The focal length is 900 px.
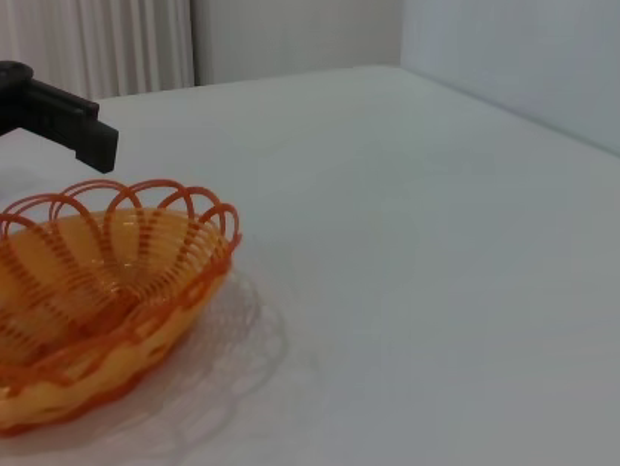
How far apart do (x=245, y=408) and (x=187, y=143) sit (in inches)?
13.11

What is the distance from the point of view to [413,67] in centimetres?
85.4

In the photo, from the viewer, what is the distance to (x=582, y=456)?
0.34 m

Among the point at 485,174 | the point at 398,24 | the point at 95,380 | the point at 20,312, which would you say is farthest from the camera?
the point at 398,24

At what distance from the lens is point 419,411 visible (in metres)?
0.36

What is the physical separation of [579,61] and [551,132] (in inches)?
2.27

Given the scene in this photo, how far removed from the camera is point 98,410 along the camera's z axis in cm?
36.0

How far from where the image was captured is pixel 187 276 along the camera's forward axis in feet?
1.40

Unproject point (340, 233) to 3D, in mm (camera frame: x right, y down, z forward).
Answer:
(17, 0, 514)

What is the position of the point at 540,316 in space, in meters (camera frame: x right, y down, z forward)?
(0.107, 0.039, 0.429)

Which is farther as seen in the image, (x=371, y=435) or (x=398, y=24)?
(x=398, y=24)

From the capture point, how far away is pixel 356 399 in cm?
36.9

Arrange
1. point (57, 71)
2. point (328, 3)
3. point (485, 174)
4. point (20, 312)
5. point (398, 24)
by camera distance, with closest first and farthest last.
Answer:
point (20, 312) < point (485, 174) < point (398, 24) < point (328, 3) < point (57, 71)

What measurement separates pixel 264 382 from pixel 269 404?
0.02 meters

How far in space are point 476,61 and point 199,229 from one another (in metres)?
0.41

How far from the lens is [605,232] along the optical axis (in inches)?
20.36

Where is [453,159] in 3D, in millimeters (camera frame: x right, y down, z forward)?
(99, -51, 626)

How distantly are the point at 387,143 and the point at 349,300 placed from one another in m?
0.24

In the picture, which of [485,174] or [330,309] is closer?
[330,309]

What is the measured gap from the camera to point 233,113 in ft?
2.38

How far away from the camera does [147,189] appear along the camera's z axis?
569 millimetres

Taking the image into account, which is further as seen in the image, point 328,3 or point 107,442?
point 328,3

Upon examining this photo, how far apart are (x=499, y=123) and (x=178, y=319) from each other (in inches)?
16.14
